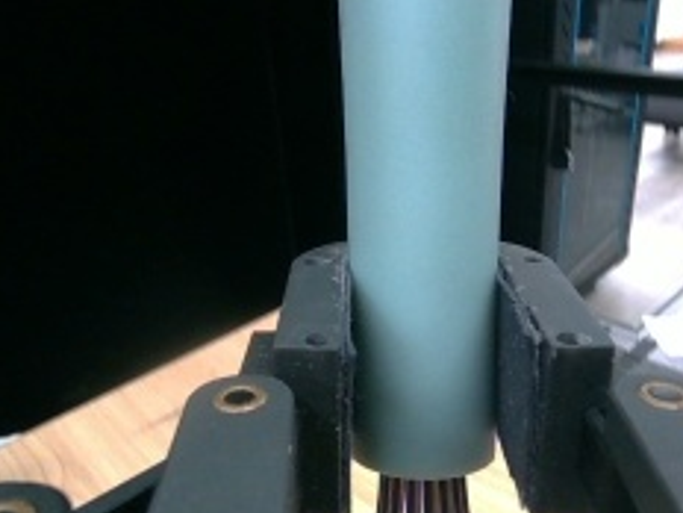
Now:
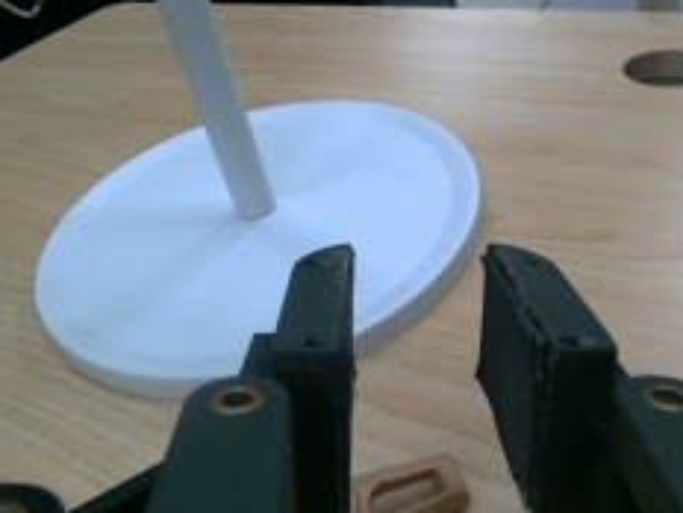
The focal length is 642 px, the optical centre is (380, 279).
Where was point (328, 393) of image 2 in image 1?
on the gripper
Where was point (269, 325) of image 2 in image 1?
out of view
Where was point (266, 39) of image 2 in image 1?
hidden
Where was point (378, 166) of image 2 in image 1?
out of view
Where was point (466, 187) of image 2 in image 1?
out of view
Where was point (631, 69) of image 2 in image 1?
out of view
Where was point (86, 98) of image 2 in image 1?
hidden
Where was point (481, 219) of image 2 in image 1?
out of view
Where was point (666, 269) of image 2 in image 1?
out of view
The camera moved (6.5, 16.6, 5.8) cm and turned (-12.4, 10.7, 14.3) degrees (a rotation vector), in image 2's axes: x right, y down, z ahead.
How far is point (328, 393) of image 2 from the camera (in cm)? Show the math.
Same point in image 1: it moves with the camera, so can't triangulate
Depth ~ 7.6 cm
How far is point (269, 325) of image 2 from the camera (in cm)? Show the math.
Same point in image 1: out of view, so can't triangulate
Depth ~ 24.3 cm
